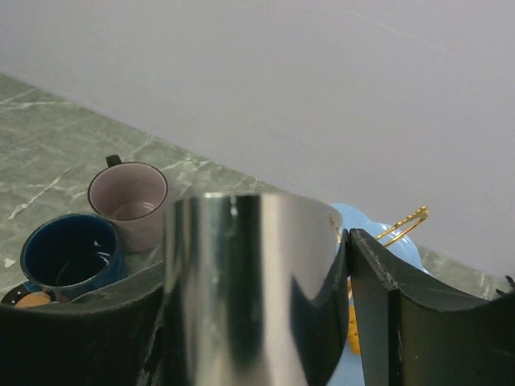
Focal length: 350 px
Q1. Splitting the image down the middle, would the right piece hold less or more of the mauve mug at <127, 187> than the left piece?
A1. Less

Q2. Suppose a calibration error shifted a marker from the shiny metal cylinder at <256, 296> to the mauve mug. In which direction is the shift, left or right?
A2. Left

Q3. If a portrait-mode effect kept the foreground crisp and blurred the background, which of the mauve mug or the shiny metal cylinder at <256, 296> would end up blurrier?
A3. The mauve mug

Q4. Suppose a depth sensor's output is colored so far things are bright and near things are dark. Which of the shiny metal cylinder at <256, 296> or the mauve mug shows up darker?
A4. The shiny metal cylinder

